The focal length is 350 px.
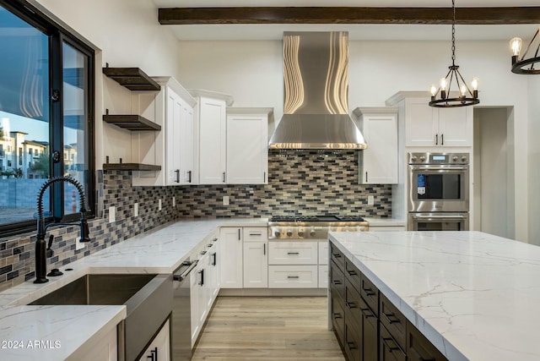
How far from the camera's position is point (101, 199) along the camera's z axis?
256 cm

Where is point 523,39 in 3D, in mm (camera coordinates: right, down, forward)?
(3366, -1871, 4656)

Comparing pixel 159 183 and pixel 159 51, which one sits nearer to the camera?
pixel 159 183

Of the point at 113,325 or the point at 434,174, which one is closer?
the point at 113,325

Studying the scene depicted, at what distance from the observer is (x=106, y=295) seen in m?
2.03

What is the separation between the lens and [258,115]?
14.6 ft

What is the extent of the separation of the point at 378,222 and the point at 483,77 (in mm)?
2506

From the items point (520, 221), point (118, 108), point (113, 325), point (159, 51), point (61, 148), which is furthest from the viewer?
point (520, 221)

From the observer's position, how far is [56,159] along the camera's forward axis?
215 centimetres

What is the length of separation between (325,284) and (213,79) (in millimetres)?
3029

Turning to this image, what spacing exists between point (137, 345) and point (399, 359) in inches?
44.7

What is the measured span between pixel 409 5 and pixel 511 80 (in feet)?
6.47

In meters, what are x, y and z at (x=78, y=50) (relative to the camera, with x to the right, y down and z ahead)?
(-1.30, -0.88, 2.38)

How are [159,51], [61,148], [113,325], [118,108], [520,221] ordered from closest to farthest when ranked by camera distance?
1. [113,325]
2. [61,148]
3. [118,108]
4. [159,51]
5. [520,221]

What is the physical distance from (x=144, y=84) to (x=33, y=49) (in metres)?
0.90

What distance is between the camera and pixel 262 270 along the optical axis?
13.7 ft

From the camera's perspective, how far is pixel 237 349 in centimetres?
291

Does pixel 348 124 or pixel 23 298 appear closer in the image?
pixel 23 298

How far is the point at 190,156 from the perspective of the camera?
3.93 metres

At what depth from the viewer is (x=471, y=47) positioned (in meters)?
4.73

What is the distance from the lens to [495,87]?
15.4ft

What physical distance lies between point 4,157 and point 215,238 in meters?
2.30

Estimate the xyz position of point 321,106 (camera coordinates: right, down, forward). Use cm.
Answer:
(65, -92, 436)
